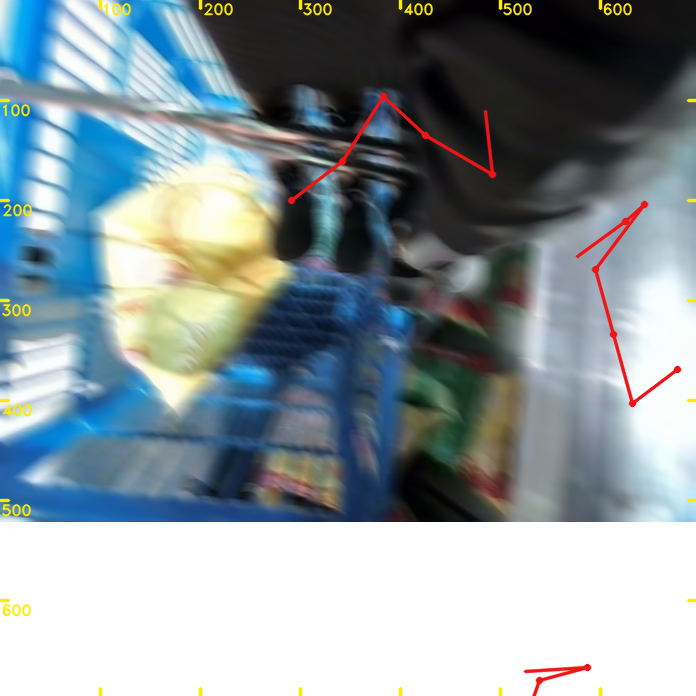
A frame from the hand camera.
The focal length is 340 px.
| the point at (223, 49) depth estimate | 0.064 m |
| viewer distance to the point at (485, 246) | 0.076 m |
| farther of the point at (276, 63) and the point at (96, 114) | The point at (96, 114) |
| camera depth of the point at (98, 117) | 0.266 m |
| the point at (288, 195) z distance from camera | 0.128 m |
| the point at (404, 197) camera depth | 0.124 m |
